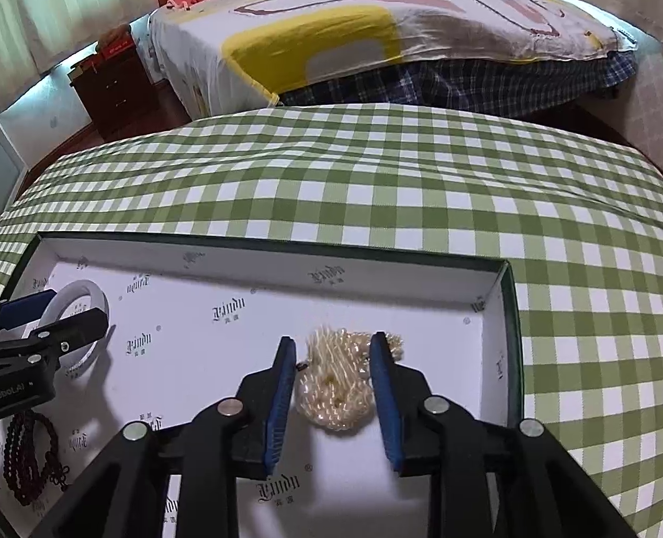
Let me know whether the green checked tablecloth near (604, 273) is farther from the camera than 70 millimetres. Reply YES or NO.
YES.

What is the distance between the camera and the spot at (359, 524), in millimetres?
Roughly 97 millimetres.

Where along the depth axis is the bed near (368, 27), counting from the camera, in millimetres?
Roughly 303 millimetres.

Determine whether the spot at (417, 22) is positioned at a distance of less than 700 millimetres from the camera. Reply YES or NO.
YES.

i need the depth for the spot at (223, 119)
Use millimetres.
Roughly 299 millimetres.

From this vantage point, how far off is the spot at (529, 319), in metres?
Roughly 0.136 metres.

